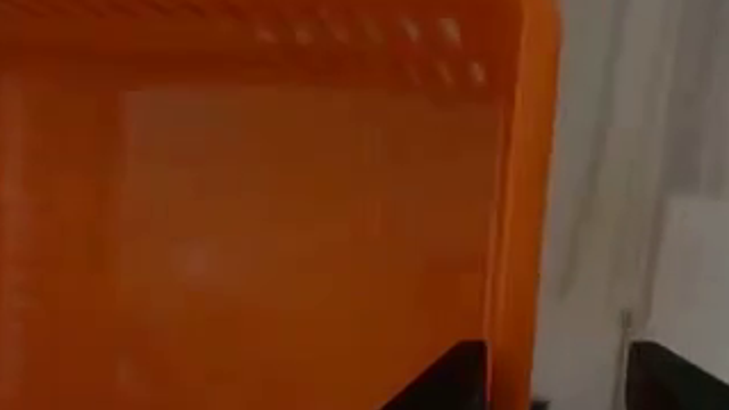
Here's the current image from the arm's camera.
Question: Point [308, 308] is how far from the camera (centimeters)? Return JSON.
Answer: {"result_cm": 17.3}

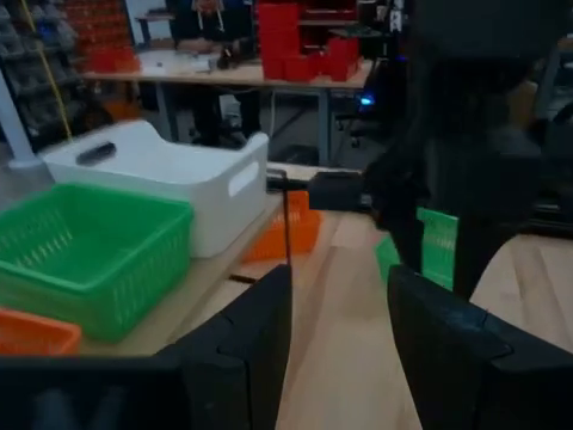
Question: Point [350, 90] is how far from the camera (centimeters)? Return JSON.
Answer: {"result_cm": 221.6}

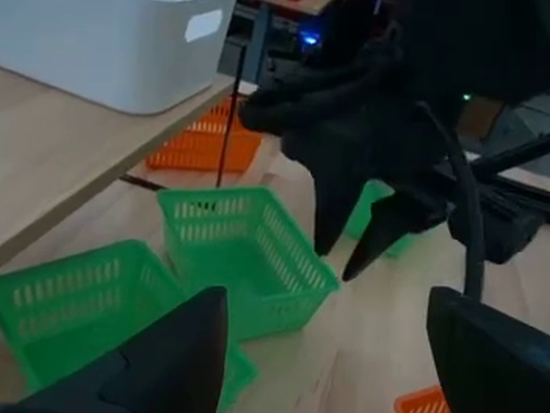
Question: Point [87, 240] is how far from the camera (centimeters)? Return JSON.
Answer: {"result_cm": 46.9}

